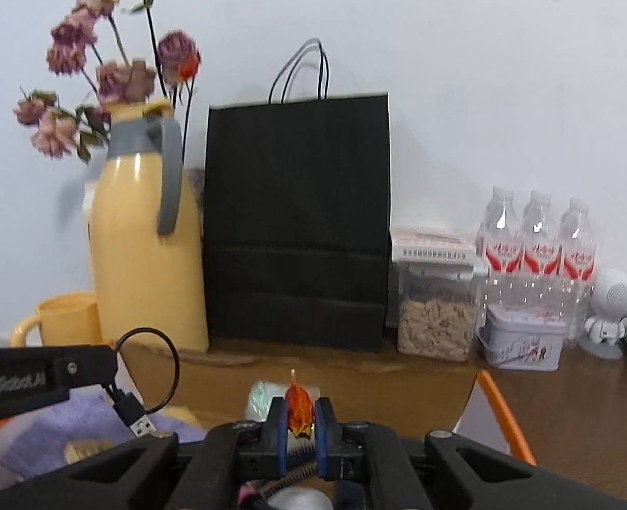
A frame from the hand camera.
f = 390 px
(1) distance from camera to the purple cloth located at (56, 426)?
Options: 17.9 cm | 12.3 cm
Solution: 17.9 cm
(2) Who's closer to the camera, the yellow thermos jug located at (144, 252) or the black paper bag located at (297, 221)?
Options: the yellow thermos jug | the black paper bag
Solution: the yellow thermos jug
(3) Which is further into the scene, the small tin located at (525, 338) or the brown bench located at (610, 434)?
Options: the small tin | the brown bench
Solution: the small tin
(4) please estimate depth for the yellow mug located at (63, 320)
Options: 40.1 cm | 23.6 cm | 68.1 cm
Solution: 40.1 cm
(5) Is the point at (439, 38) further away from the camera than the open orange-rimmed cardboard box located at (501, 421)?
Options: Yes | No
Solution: Yes
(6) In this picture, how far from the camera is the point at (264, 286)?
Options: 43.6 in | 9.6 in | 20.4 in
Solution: 20.4 in
